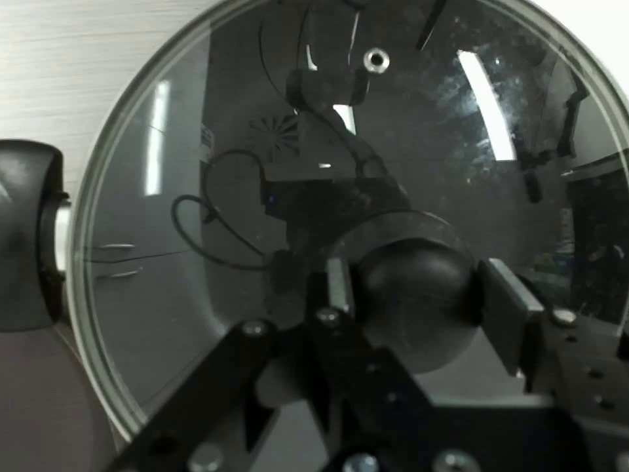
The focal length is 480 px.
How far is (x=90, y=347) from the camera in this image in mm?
202

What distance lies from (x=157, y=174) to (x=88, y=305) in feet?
0.202

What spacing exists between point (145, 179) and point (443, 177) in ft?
0.399

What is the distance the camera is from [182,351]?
0.680ft

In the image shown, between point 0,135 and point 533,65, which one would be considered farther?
point 0,135

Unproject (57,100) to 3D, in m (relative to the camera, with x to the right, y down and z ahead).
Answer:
(-0.156, -0.082, 0.297)

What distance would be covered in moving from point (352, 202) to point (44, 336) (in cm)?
23.7

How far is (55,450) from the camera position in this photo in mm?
327

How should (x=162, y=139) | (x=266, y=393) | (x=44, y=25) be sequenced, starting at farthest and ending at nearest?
1. (x=44, y=25)
2. (x=162, y=139)
3. (x=266, y=393)

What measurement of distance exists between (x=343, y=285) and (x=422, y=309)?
0.099 feet

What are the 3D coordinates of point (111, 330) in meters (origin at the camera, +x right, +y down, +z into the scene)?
(-0.085, 0.039, 0.203)

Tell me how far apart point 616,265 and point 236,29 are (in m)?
0.189

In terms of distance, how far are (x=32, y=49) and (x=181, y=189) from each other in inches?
6.90

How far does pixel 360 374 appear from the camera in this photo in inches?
3.79

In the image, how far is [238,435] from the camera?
9.8cm

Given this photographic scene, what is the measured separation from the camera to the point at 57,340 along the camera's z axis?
0.316 m

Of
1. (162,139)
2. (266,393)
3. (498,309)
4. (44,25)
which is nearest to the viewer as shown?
(266,393)

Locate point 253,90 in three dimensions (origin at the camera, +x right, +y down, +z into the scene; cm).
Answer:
(-2.4, -5.7, 18.9)

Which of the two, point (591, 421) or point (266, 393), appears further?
point (266, 393)

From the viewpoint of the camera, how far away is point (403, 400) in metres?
0.089

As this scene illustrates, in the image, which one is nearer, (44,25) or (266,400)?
(266,400)

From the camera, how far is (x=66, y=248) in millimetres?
196

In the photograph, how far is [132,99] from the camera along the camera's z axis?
0.188 meters
